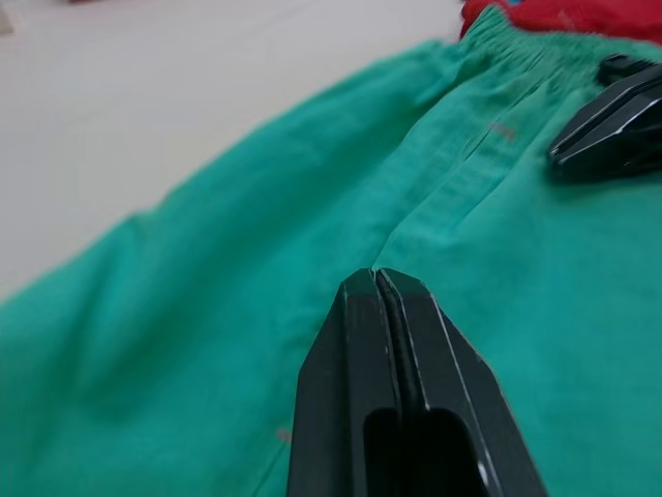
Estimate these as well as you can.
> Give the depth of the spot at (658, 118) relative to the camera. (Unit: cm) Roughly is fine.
14 cm
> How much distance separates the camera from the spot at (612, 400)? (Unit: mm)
87 mm
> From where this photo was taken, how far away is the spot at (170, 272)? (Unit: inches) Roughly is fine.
4 in
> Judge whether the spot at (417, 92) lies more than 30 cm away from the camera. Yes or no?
no
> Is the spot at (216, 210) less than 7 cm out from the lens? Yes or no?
no
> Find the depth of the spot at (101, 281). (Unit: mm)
95 mm
